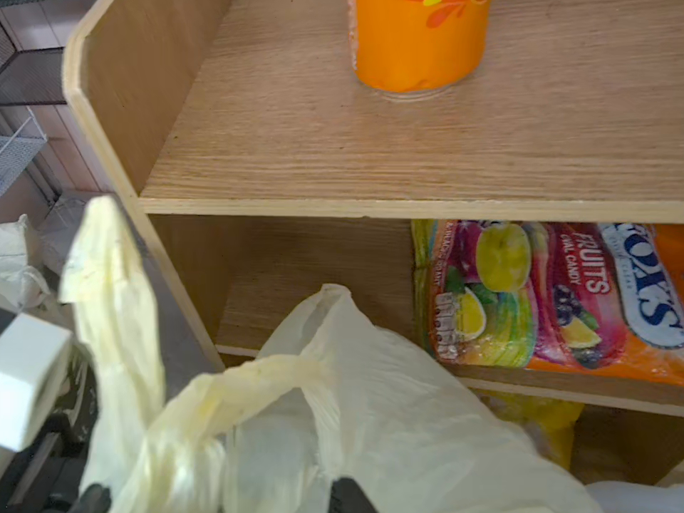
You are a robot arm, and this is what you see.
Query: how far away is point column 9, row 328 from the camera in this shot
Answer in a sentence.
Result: It's 5.5 inches away.
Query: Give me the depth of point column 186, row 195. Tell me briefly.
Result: Estimated at 9.3 inches.
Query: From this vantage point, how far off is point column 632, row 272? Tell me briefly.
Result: Estimated at 13.2 inches.
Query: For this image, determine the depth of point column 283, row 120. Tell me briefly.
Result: About 10.4 inches from the camera.
